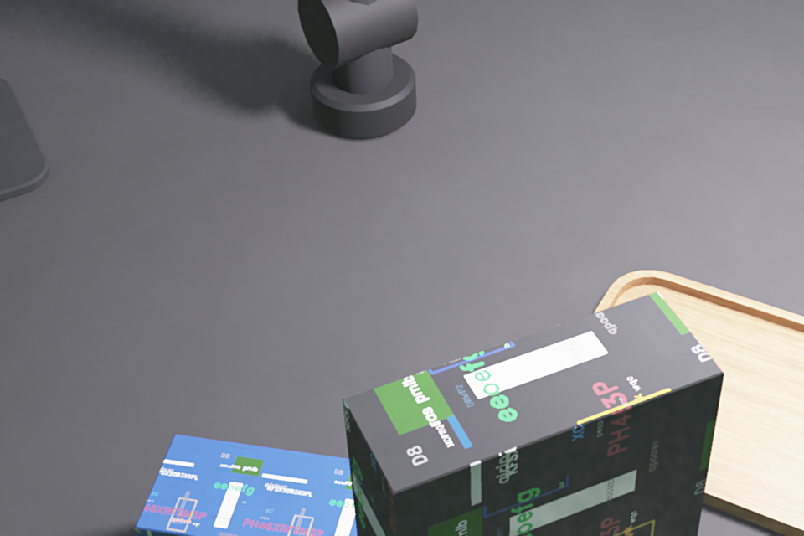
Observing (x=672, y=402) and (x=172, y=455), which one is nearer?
(x=672, y=402)

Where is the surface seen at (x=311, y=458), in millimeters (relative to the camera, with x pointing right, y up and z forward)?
(-53, -111, 822)

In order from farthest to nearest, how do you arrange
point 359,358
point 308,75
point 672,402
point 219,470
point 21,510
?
1. point 308,75
2. point 359,358
3. point 21,510
4. point 219,470
5. point 672,402

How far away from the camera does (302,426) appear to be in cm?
93.8

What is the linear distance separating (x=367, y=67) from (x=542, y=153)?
0.158m

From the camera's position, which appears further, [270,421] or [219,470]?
[270,421]

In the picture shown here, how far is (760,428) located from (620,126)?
0.336 meters

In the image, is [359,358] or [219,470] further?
[359,358]

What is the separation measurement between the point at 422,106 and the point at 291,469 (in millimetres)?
462

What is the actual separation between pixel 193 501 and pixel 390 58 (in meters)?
0.476

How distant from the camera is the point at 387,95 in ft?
3.767

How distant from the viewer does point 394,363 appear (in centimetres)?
97.7

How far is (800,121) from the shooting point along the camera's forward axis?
1.156 m

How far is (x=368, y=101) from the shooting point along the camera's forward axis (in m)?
1.143

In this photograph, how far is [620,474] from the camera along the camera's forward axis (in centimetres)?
68.4

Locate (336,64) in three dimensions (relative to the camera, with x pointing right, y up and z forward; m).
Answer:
(-0.052, 0.161, 1.112)

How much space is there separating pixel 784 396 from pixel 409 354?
255mm

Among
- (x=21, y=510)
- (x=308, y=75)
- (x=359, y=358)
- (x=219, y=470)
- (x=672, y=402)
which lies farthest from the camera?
(x=308, y=75)

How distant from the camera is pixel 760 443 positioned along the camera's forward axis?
907 millimetres

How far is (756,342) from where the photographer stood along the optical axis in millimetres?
972

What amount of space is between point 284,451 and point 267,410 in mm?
126

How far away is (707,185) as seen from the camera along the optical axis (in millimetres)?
1102

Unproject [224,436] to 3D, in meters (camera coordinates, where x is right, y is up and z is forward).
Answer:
(-0.118, -0.112, 0.935)
